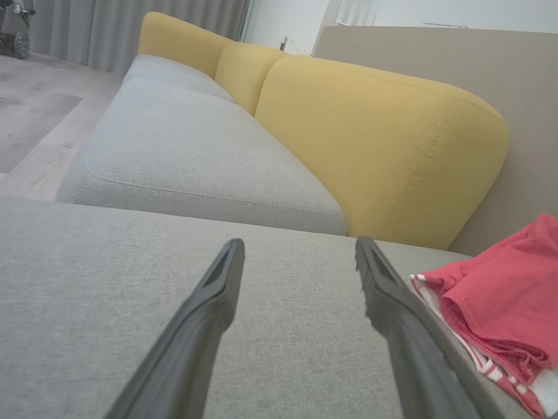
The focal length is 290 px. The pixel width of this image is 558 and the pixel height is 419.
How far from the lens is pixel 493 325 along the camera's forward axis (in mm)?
272

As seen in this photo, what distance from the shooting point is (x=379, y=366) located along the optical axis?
0.710ft

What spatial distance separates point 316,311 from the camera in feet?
0.83

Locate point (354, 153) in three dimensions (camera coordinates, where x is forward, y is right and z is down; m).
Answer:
(0.749, 0.200, -0.147)

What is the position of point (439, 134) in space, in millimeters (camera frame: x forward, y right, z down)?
(570, 332, -155)

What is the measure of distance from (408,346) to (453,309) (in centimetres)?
28.4

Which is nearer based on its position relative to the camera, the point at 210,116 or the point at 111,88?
the point at 210,116

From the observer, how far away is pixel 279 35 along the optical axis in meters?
2.17

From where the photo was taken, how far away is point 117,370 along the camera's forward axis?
0.534 feet

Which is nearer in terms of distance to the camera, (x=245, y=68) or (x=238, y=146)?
(x=238, y=146)

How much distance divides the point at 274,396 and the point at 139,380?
14.6 cm

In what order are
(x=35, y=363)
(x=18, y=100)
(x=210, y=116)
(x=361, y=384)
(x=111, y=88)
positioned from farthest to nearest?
(x=111, y=88), (x=18, y=100), (x=210, y=116), (x=361, y=384), (x=35, y=363)

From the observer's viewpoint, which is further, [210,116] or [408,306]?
[210,116]

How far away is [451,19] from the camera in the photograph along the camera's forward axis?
46.32 inches

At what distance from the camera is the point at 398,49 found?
109.8 centimetres

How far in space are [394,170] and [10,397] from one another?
653mm

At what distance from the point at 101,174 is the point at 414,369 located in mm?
513

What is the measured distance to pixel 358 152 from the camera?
73.4cm

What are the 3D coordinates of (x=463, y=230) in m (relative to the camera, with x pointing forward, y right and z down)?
(0.762, 0.520, 0.059)

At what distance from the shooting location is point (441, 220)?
2.212ft

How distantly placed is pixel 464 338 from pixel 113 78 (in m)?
3.32

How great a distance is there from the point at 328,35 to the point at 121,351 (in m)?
1.81

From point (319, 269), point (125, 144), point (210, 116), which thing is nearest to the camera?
point (319, 269)
